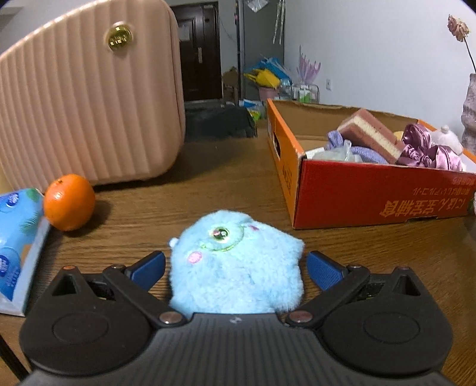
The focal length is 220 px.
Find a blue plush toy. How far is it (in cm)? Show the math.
Position in the image: (235, 261)
Edges: (170, 264), (299, 261)
Size in pixels = √((299 - 170)² + (264 - 261)²) = 129 px
Physical size ≈ 7.9 cm
Depth = focal length · physical size / size in pixels = 220 · 7.9 / 129 = 13.5 cm
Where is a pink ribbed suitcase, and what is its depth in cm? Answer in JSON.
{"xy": [86, 101], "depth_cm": 18.0}
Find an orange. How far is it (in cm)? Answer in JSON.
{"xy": [69, 202], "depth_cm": 17.3}
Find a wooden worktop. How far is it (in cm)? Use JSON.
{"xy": [184, 190], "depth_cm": 24.8}
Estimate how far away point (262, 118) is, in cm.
234.3
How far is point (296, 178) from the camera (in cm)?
16.8
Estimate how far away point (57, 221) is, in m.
0.170
